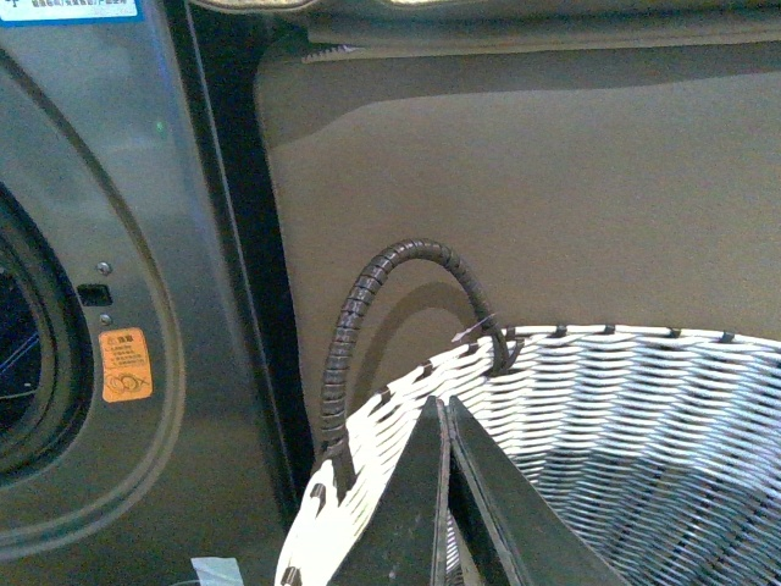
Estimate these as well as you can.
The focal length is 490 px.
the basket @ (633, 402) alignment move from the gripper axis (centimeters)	right by 17; down by 17
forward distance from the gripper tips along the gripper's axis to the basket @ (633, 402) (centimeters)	19
